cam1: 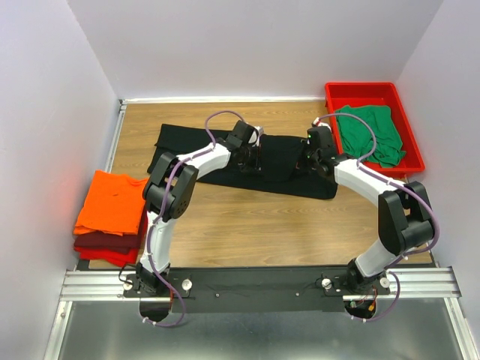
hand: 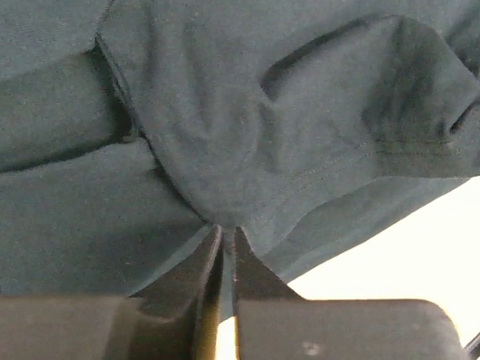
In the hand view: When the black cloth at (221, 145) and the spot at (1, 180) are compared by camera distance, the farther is the black cloth at (221, 145).
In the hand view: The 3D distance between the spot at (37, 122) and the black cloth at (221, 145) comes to 62mm.
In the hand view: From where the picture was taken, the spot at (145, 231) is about 150mm away.
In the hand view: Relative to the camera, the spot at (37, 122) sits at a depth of 120mm.
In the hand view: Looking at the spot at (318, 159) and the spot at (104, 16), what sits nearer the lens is the spot at (104, 16).
